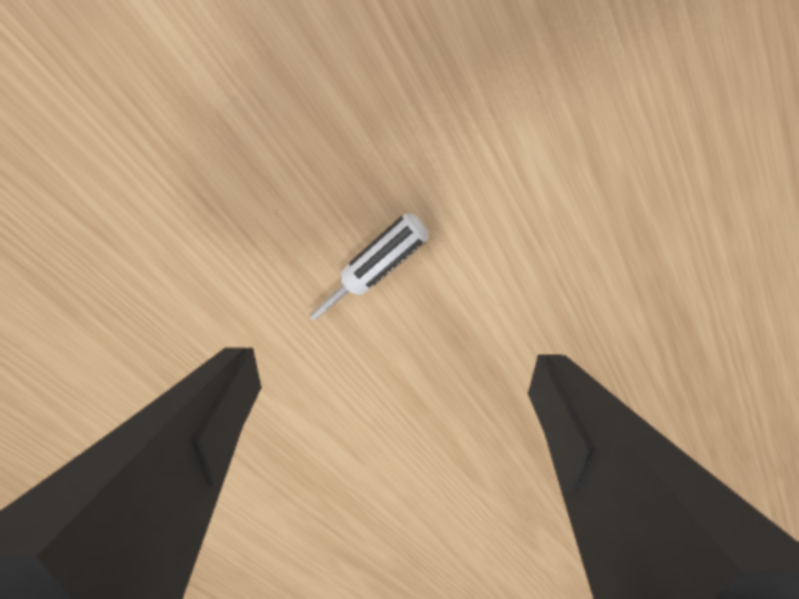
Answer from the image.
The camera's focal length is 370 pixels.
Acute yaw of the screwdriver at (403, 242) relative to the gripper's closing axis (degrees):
43
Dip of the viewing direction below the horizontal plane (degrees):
63
